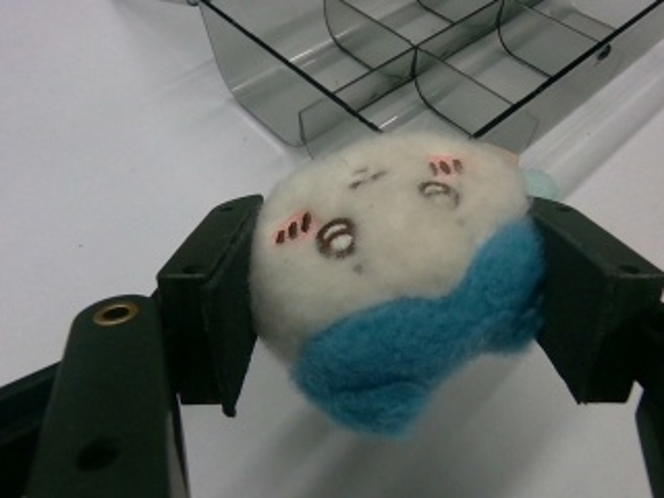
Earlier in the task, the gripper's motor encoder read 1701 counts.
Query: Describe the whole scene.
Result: Two dark gripper jaws hold a soft, rounded toy that is white and blue, with a face and pink cheek marks. Behind it, a see-through container with dividers sits on a plain, pale surface.
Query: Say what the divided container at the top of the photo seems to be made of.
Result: It seems to be made of clear or smoky see-through plastic.
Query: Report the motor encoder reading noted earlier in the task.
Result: The gripper's motor encoder read 1701 counts.
Query: How far away from the viewer does the small felt toy at 397,272 sit?
Result: The depth is 7.0 centimeters.
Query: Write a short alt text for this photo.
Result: A robot gripper holds a white and blue fuzzy toy with a drawn-on face in front of a transparent divided container.
